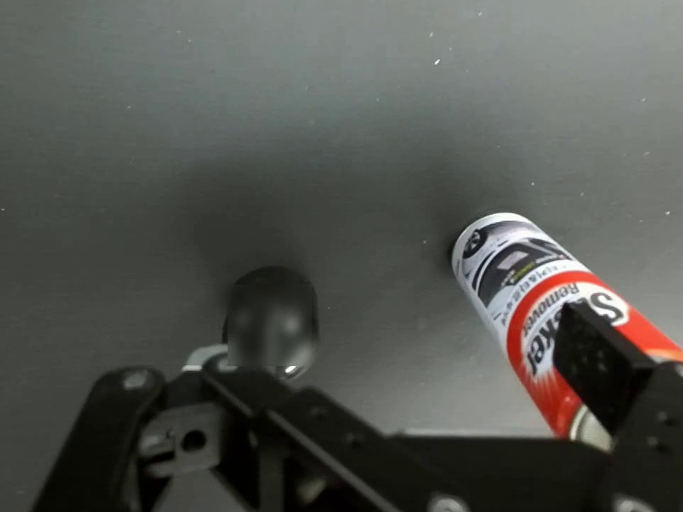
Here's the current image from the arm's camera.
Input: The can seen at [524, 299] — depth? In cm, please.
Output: 22.1 cm
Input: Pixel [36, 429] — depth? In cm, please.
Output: 33.5 cm
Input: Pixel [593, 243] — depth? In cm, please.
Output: 30.8 cm
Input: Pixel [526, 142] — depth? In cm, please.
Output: 28.1 cm
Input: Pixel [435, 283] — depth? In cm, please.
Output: 31.2 cm
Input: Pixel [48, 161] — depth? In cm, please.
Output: 26.7 cm
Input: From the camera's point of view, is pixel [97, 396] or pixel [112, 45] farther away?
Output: pixel [112, 45]
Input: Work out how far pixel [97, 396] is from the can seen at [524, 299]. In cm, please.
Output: 17.4 cm
